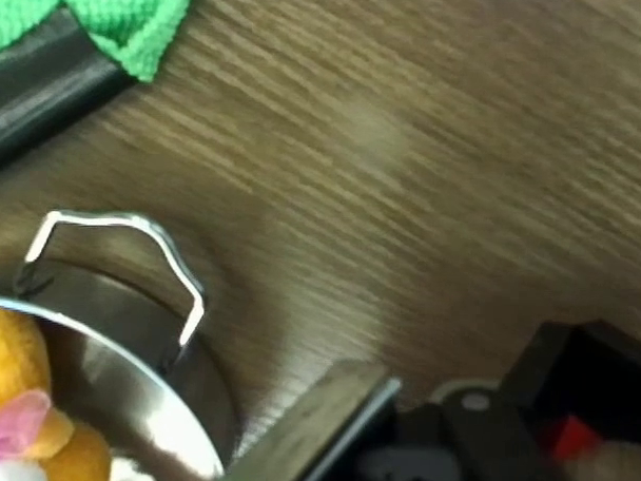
Where along the depth axis is pixel (445, 436), counting from the camera (mm)?
=> About 113 mm
Looking at this photo, what's the depth of pixel (442, 289) (mm)?
=> About 184 mm
Kindly provide the distance between pixel (442, 289) and pixel (445, 436). In mm, please.
=> About 75 mm
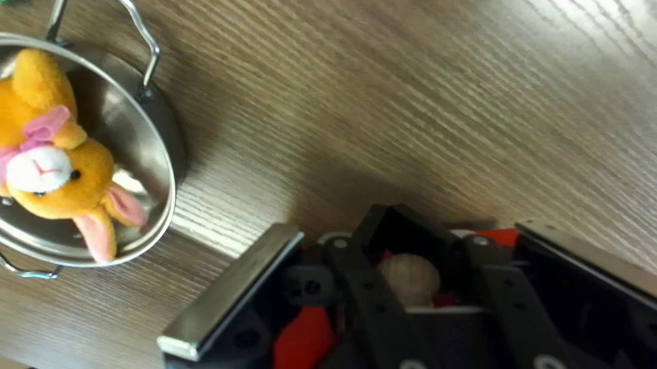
Where along the depth axis is pixel (111, 186), counting from the camera (mm)?
=> About 169 mm
Looking at this photo, what's the depth of pixel (79, 204) (mm)?
=> About 157 mm
Kindly provide the distance between pixel (111, 186) and pixel (579, 82). In mm, please.
=> About 206 mm
